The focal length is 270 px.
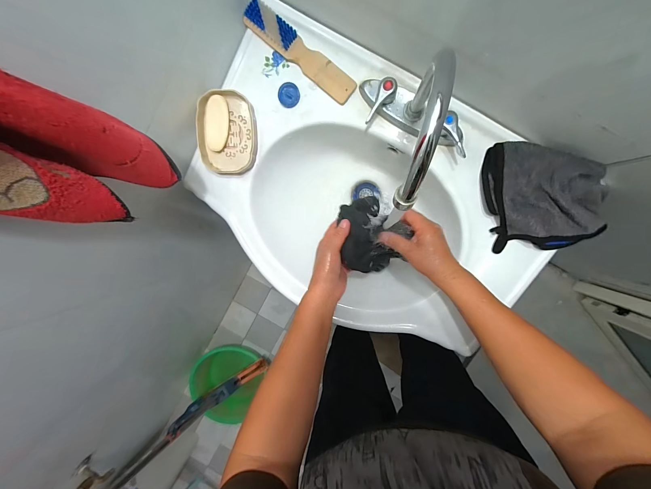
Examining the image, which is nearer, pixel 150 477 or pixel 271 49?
pixel 271 49

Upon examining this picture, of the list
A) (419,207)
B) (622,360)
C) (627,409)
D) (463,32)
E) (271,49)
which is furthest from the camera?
(622,360)

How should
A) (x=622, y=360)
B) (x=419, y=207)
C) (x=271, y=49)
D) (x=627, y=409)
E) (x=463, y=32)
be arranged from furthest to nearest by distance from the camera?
(x=622, y=360)
(x=419, y=207)
(x=271, y=49)
(x=463, y=32)
(x=627, y=409)

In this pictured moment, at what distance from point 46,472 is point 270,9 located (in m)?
1.223

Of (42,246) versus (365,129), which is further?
(42,246)

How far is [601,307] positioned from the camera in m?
1.065

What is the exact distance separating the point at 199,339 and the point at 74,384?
1.809 ft

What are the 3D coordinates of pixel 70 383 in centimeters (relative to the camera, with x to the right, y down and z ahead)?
(-69.6, 37.9, 75.1)

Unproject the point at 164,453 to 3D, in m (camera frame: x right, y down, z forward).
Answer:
(-0.730, 0.948, 1.244)

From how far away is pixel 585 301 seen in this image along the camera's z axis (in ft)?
3.609

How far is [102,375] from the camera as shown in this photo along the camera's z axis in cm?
85.6

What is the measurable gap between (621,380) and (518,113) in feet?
4.347

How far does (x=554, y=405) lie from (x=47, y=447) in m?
1.129

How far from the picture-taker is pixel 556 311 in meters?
1.135

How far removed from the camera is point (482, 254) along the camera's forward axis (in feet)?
1.523

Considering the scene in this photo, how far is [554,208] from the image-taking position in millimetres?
407

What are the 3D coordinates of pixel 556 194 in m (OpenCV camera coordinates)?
(0.337, -0.073, 0.400)

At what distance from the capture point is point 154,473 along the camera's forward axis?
3.940ft

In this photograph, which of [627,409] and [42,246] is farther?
[42,246]

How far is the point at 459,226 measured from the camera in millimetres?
465

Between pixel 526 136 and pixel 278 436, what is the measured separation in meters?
0.547

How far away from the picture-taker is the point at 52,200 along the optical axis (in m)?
0.226

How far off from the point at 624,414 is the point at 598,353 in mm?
1225
